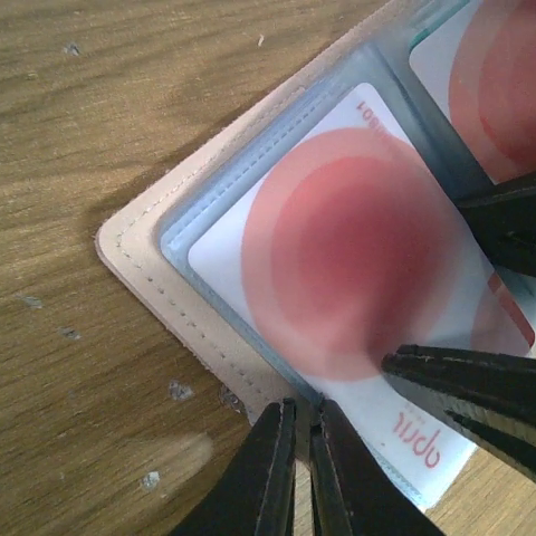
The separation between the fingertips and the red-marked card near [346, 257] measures 3.9 centimeters.
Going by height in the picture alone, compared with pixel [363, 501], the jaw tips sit higher.
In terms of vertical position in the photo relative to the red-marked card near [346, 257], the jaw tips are further down.
